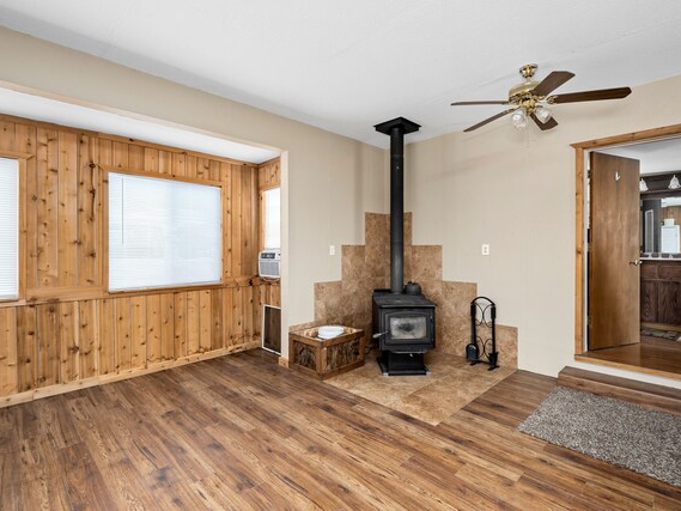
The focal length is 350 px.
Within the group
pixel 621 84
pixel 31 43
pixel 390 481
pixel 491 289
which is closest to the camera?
pixel 390 481

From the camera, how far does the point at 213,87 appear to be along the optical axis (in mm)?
3048

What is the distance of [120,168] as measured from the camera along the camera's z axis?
3.59 meters

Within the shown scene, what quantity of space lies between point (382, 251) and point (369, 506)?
10.9 ft

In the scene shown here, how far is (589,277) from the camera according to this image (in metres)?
3.50

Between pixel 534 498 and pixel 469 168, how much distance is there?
10.6 ft

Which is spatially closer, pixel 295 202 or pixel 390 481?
pixel 390 481

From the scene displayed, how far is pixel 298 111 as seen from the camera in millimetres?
3611

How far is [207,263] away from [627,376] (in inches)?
175

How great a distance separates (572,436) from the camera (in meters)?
2.30

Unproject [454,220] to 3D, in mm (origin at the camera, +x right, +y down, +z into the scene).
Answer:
(1370, -417, 4169)

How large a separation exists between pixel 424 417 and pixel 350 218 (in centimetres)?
249

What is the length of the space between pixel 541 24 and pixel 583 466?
2674mm

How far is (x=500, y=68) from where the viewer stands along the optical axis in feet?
8.85

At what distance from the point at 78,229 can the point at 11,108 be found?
1074mm

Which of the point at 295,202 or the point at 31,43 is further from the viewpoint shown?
the point at 295,202

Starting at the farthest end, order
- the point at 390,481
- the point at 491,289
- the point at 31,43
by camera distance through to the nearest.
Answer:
the point at 491,289, the point at 31,43, the point at 390,481

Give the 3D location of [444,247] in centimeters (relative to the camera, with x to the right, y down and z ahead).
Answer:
(128, -10, 426)

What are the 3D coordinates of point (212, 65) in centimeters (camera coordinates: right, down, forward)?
(-98, -145, 269)

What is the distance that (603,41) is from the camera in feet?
7.68

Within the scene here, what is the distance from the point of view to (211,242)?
171 inches

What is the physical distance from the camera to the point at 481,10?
2.04 meters
